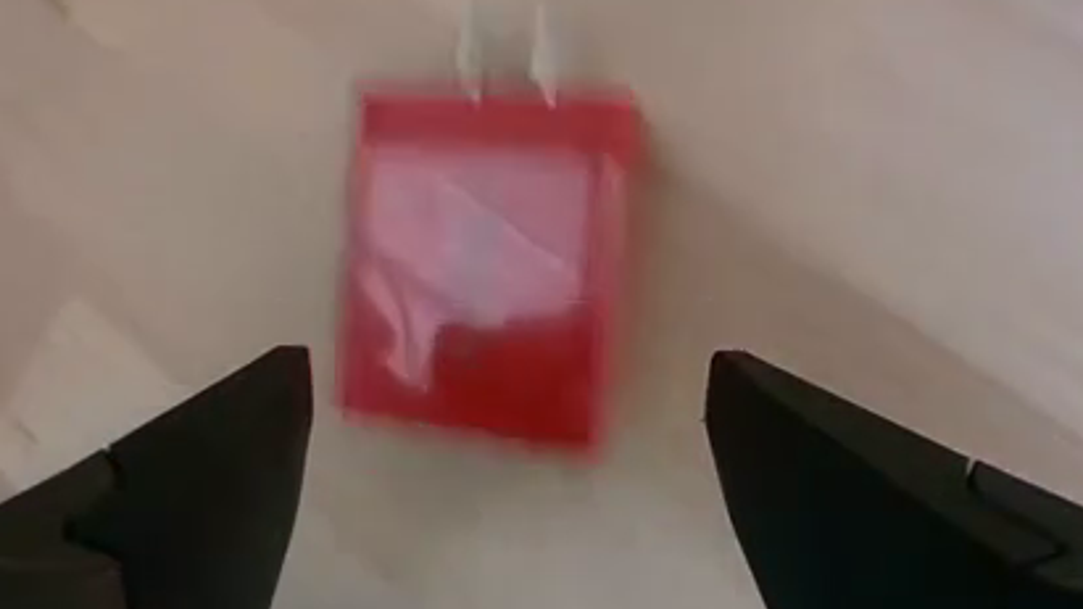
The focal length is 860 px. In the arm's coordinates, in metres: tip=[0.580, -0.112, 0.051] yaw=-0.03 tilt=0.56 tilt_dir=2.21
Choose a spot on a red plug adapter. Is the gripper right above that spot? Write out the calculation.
Red plug adapter: at (491, 262)
Going straight down, the gripper lands at: (555, 369)
Gap right in the picture: about -0.011 m
Gap up in the picture: about 0.017 m
Picture right, in the arm's axes = (cos(yaw), sin(yaw)) = (cos(-0.03), sin(-0.03)) = (1.000, -0.030)
Picture up, in the arm's axes = (-sin(yaw), cos(yaw)) = (0.030, 1.000)
Move = gap right * picture right + gap up * picture up = -0.011 * (1.000, -0.030) + 0.017 * (0.030, 1.000) = (-0.010, 0.017) m
New position = tip + move = (0.580, -0.112) + (-0.010, 0.017) = (0.570, -0.095) m
Length of the move = sqrt((-0.010)^2 + 0.017^2) = 0.01972 m
Lined up (within 0.02 m)? 0.01972 < 0.02, so yes
